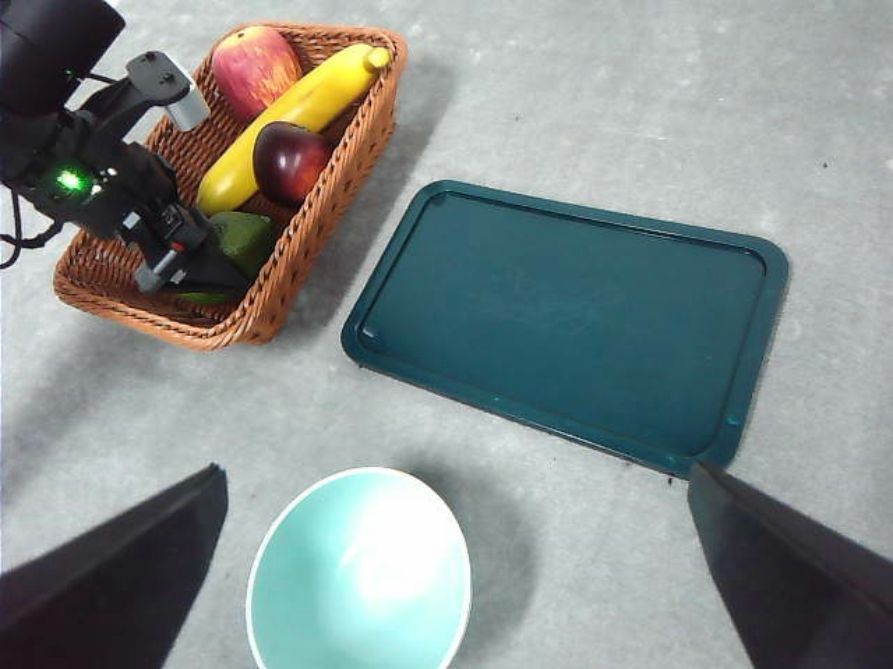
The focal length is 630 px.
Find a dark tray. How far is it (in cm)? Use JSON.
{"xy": [572, 321], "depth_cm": 41.2}
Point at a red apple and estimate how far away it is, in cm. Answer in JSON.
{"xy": [258, 63], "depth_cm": 51.2}
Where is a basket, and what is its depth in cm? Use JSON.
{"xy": [300, 237], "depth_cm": 42.9}
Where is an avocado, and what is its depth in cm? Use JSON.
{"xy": [244, 241], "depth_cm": 44.9}
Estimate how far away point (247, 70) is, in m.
0.512
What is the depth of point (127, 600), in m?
0.092
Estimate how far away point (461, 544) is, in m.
0.318
